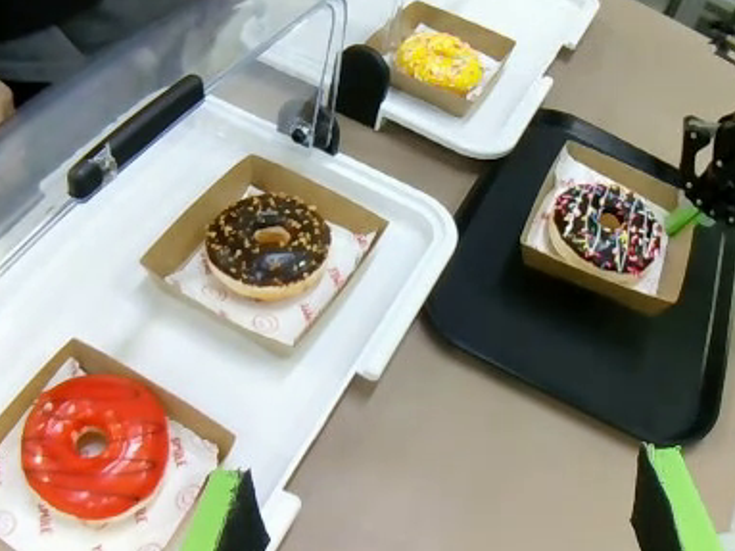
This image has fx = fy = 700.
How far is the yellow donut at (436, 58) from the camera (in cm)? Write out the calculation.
Physical span ≈ 8.8 cm
Edge pixels: (400, 47), (481, 72)
Apparent span = √((481 − 400)² + (72 − 47)²) = 85 px
Depth = focal length × physical span ÷ apparent span = 700 × 8.8 ÷ 85 = 72.5 cm
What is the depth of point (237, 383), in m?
0.455
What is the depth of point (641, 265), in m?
0.527
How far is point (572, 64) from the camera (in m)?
0.823
